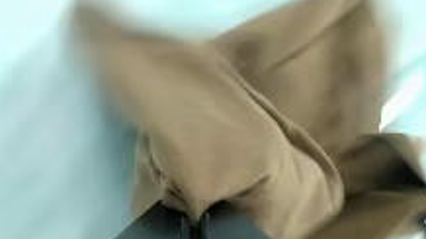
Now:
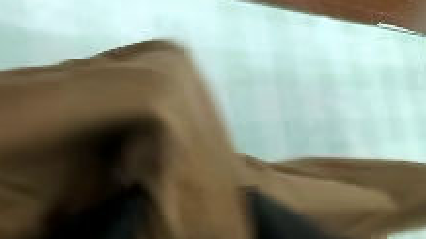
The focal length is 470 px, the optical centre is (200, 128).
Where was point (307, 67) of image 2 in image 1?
out of view
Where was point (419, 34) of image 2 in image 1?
out of view
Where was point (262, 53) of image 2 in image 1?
out of view
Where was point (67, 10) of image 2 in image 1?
out of view
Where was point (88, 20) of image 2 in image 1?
out of view
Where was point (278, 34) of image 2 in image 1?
out of view
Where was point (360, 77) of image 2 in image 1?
out of view
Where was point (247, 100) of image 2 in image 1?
out of view
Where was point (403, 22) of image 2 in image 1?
out of view
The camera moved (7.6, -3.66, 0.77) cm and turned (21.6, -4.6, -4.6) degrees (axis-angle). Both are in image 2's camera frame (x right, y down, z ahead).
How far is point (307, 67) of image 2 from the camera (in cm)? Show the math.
In image 1: out of view, so can't triangulate
Depth ~ 55.1 cm
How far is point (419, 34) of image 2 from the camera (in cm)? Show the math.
In image 1: out of view, so can't triangulate
Depth ~ 76.5 cm
